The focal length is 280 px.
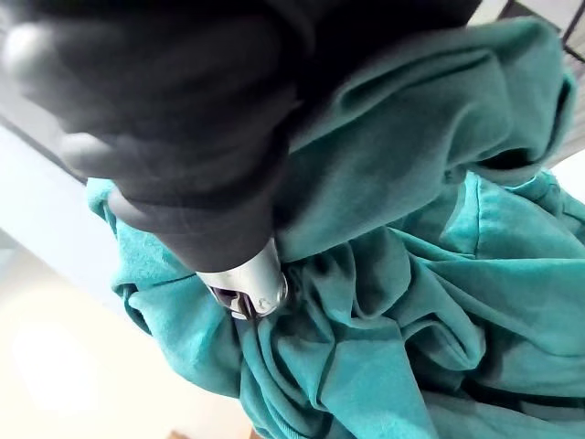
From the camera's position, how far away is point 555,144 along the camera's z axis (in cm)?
8.4

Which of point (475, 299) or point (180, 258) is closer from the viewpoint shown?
point (180, 258)

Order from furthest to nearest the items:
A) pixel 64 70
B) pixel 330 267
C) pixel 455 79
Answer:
pixel 330 267
pixel 455 79
pixel 64 70

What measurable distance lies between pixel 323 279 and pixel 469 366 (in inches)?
2.90

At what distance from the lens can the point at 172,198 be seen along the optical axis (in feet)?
0.21

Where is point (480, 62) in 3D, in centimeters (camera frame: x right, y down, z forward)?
(4.8, -4.1, 6.7)

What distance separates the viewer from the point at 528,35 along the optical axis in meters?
0.07

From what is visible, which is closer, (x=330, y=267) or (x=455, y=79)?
(x=455, y=79)

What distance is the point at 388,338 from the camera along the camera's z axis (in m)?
0.10

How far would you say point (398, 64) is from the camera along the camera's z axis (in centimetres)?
6.2

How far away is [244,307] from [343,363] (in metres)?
0.04

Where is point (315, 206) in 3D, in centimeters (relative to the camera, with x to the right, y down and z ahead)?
(0.9, -0.7, 8.1)

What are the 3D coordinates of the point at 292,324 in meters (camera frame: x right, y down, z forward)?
(0.003, 0.036, 0.106)

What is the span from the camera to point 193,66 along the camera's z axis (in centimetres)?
4.1

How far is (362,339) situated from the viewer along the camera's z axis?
0.344 feet

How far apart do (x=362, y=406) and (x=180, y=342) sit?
7.2cm

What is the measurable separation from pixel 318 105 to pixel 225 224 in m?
0.04

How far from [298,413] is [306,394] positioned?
0.036 ft

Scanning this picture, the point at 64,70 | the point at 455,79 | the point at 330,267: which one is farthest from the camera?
the point at 330,267

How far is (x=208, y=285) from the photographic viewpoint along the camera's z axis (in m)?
0.09

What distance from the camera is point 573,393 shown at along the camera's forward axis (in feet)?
0.39

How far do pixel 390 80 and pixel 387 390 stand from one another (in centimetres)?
10.1

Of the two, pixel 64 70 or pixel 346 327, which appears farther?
pixel 346 327
